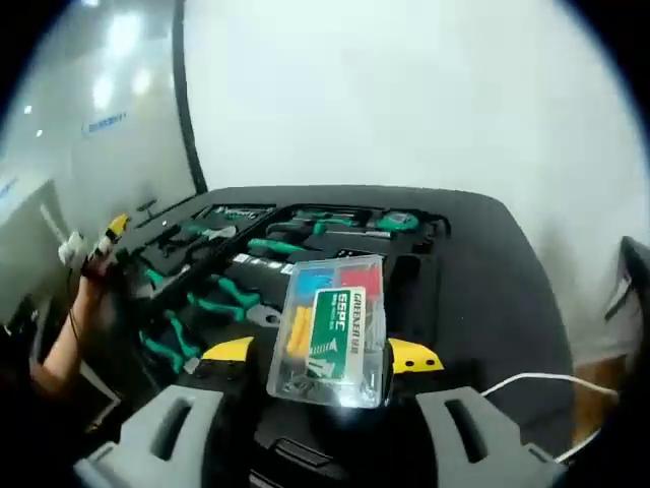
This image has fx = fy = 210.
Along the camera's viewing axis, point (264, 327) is 172 millimetres out.
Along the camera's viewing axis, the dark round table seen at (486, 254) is 222 millimetres out.
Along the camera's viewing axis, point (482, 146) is 386 millimetres out.
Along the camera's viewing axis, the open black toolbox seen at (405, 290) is 183 millimetres out.
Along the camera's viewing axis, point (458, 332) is 142 millimetres out.
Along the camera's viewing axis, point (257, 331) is 169 millimetres out.
